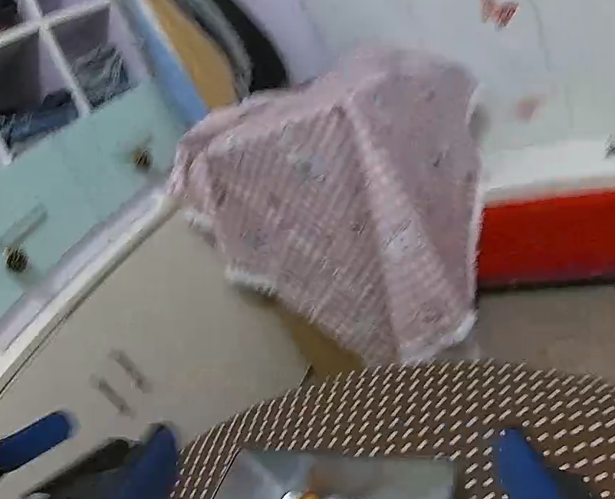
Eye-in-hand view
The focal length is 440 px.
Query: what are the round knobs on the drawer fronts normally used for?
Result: they're for gripping so you can pull the drawers open.
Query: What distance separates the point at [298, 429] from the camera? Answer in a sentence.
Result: The picture puts the point at [298, 429] at a depth of 13.7 inches.
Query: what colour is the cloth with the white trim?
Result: pale pink
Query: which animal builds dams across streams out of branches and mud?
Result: beavers build dams out of branches and mud.
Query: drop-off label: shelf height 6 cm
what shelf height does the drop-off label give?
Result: 6 cm
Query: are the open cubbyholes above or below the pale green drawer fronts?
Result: above
